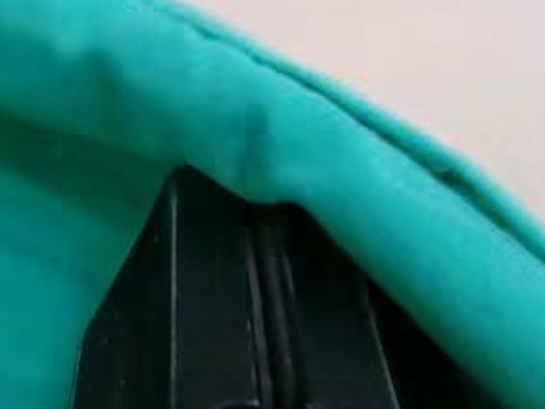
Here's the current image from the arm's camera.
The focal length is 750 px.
For this image, determine the depth of the surface at (261, 114).
Options: 4.0 cm | 6.8 cm
6.8 cm
From where the camera stands, is the surface at (20, 271) or the surface at (309, 254) closer?
Options: the surface at (20, 271) | the surface at (309, 254)
the surface at (309, 254)
what is distance of the surface at (81, 408) to the camera
Options: 4.2 cm | 6.0 cm
6.0 cm
Estimate the depth separation of the surface at (2, 223) relative to the surface at (254, 227). I need it in cm.
2.2 cm
Work out how far the surface at (233, 125) is from the camera's viewpoint.
Options: 2.1 cm | 12.6 cm | 3.8 cm | 6.9 cm
6.9 cm
